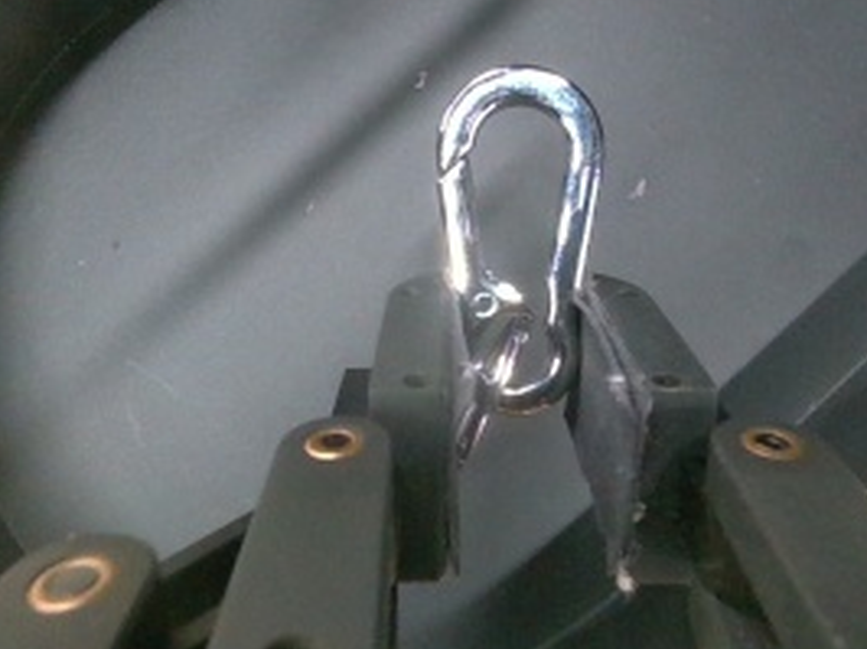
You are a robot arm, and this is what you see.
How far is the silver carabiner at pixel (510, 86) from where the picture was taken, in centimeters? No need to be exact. 10 centimeters
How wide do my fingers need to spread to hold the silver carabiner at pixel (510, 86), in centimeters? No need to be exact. 2 centimeters
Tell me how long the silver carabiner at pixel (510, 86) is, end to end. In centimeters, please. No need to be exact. 5 centimeters
